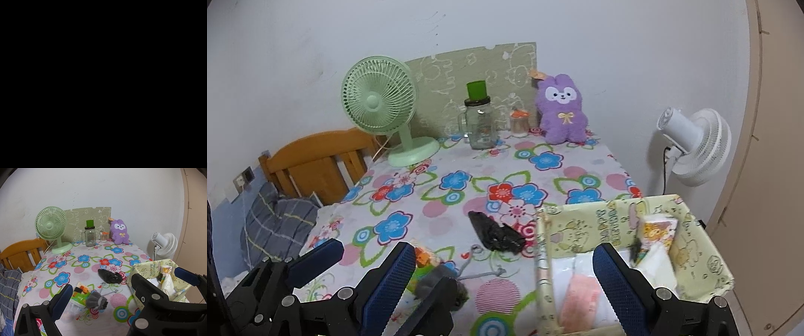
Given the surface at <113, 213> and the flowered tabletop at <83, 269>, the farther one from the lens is the surface at <113, 213>.
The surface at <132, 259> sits 47 centimetres from the camera.
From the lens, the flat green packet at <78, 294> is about 22 centimetres away.
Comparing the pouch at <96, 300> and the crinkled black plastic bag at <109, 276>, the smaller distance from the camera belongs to the pouch.
